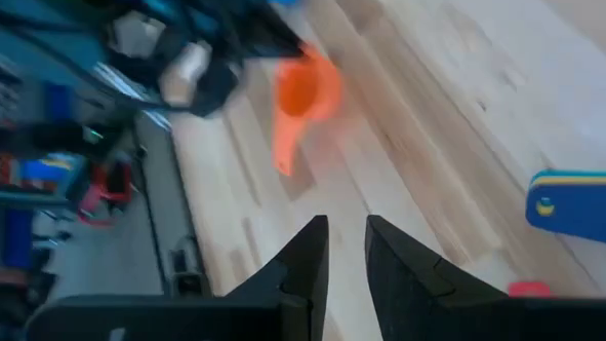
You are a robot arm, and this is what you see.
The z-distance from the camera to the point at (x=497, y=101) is 27 centimeters.
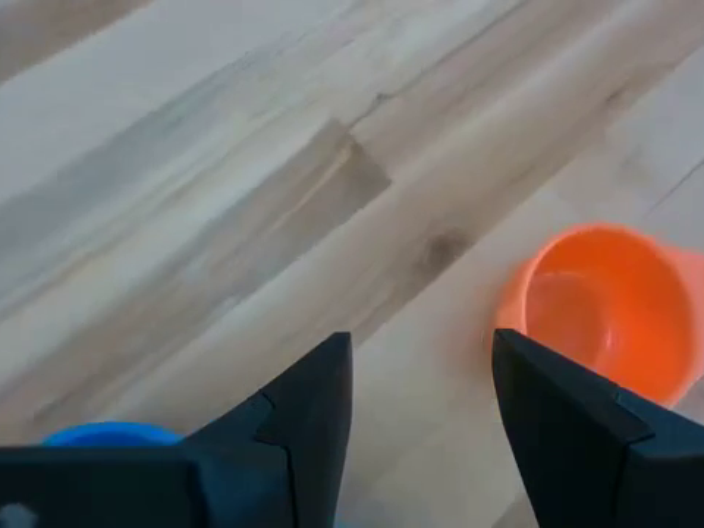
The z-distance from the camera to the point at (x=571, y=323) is 22 centimeters.
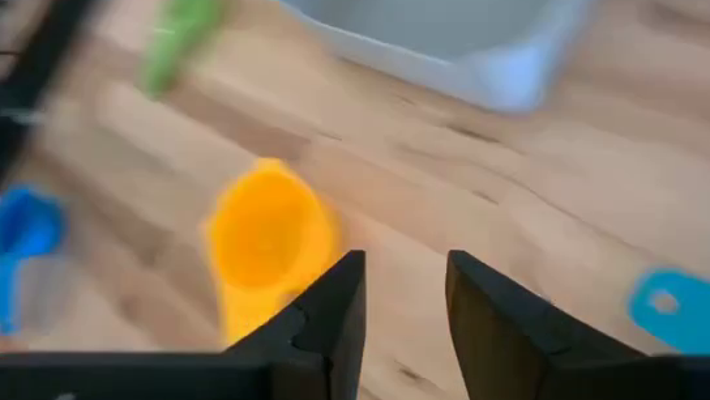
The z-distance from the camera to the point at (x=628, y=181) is 23 centimeters.
